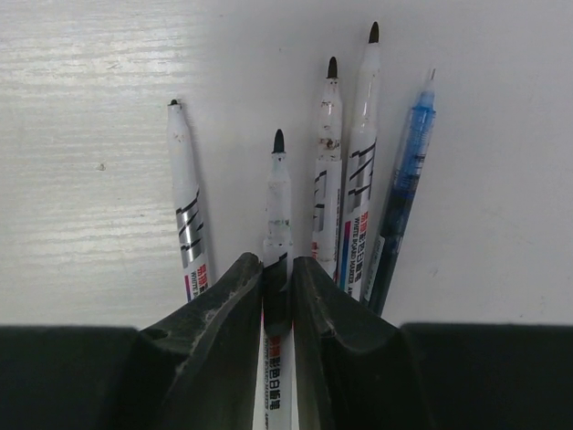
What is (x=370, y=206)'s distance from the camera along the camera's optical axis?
0.16m

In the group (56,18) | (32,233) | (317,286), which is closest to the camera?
(317,286)

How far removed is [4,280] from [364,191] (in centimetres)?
14.7

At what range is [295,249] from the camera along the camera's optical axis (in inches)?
6.50

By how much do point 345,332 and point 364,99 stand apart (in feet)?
0.32

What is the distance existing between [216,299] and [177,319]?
0.01 m

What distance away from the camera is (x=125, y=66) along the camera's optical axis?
0.13m

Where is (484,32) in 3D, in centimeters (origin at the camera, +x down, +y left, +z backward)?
(-6.8, -7.4, -14.7)

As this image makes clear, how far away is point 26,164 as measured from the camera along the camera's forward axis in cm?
14.0

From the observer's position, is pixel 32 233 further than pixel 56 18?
Yes

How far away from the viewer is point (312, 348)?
0.09 metres

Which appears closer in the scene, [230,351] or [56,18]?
[230,351]

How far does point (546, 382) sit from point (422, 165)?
13.8 cm

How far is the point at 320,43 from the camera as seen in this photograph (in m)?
0.14

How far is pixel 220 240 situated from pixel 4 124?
0.284 feet

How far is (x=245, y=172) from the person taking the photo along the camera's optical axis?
0.15 meters

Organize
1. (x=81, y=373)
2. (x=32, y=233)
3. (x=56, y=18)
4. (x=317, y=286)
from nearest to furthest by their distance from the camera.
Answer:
(x=81, y=373)
(x=317, y=286)
(x=56, y=18)
(x=32, y=233)

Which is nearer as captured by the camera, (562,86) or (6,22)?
(6,22)

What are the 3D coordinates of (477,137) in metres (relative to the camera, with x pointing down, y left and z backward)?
(-0.032, -0.078, -0.160)

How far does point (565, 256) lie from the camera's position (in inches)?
7.34

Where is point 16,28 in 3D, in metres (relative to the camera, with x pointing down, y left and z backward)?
(-0.061, 0.088, -0.126)

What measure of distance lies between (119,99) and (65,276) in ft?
0.24

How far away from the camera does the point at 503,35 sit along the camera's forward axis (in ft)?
0.48
